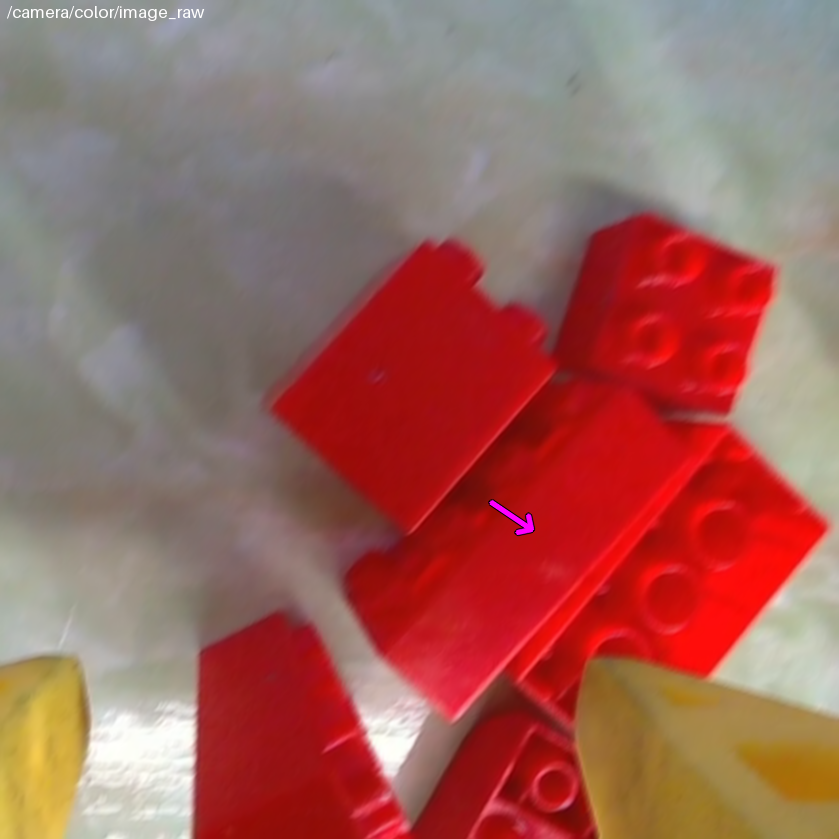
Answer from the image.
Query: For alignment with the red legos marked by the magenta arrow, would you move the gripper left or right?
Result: Right.
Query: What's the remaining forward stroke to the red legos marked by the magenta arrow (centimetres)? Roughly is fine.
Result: Roughly 4 cm.
